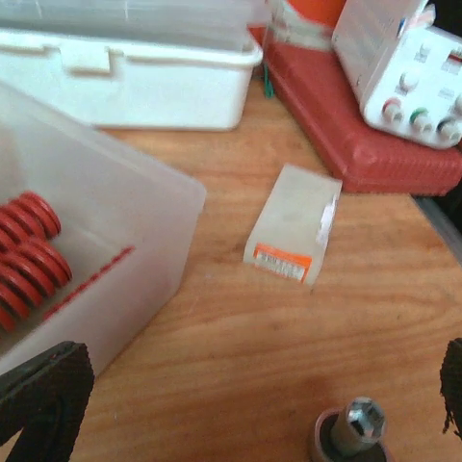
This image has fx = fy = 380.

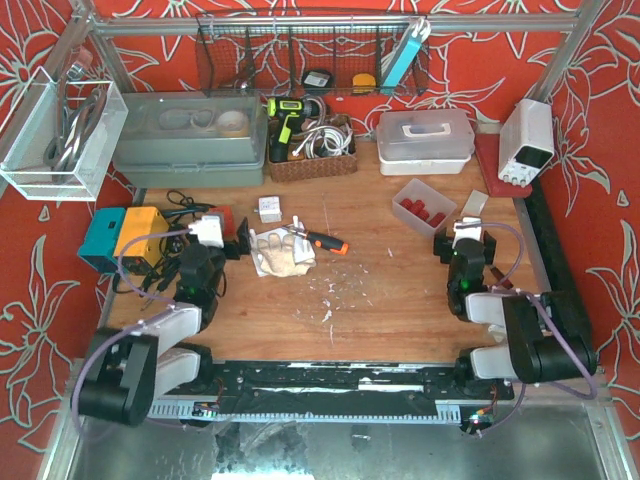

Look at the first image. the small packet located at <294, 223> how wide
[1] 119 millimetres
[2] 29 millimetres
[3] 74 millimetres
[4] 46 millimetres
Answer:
[4]
